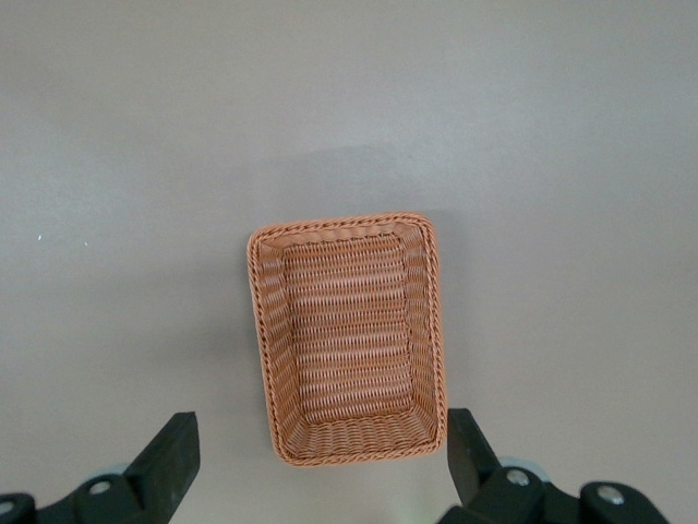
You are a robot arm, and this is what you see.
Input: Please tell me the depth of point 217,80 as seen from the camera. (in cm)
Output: 55.5
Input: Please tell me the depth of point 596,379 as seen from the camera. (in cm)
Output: 62.3
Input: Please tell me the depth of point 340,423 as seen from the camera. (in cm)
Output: 63.3
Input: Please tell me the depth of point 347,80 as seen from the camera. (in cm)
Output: 55.6
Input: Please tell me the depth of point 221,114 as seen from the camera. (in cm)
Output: 56.2
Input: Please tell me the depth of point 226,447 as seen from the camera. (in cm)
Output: 63.8
